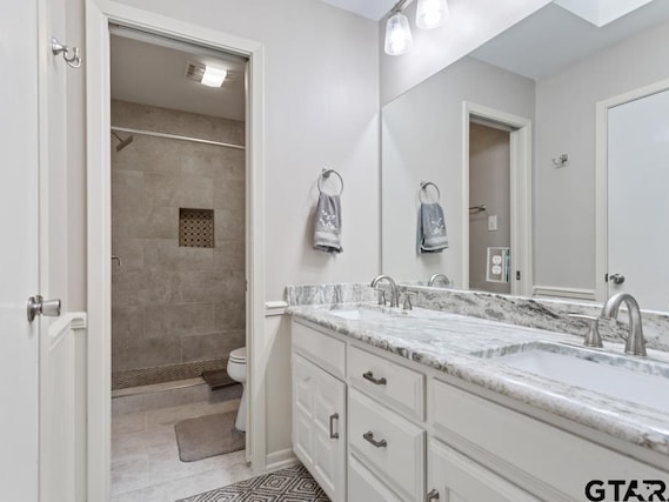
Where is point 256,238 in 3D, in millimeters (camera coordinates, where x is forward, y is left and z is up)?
(1798, 403, 67)

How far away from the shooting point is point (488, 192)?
1.59 m

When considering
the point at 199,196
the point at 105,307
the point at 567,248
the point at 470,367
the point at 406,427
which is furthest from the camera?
the point at 199,196

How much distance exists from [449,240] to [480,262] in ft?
0.81

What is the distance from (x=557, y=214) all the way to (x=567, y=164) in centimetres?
18

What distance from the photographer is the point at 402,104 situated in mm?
2054

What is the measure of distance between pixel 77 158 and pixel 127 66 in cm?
132

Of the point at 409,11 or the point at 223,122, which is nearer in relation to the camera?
the point at 409,11

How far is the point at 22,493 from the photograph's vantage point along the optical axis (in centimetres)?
68

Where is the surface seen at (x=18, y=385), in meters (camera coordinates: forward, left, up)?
(0.67, 0.62, -0.26)

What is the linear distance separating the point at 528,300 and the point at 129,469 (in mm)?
2084

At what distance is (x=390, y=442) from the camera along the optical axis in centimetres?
107

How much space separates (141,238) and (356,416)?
2545mm

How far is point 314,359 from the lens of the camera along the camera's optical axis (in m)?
1.57

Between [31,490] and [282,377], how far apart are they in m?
1.21

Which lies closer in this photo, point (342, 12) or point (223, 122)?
point (342, 12)

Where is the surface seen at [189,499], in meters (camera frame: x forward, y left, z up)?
(1.58, 0.66, -1.13)

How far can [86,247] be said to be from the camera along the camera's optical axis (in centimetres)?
146

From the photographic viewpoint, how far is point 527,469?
0.70 metres

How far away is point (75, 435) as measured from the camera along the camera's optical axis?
1.35m

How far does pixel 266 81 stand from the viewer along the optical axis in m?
1.84

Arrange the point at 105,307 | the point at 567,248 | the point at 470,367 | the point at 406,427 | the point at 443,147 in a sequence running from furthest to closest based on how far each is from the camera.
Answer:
the point at 443,147 → the point at 105,307 → the point at 567,248 → the point at 406,427 → the point at 470,367

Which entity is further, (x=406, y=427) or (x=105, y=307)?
(x=105, y=307)
